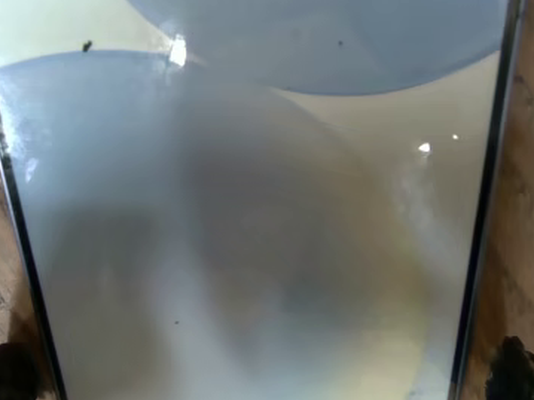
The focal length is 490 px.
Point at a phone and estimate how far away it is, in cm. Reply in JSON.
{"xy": [244, 82], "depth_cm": 7.1}
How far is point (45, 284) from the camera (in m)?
0.086
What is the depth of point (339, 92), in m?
0.072
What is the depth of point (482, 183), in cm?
8.3
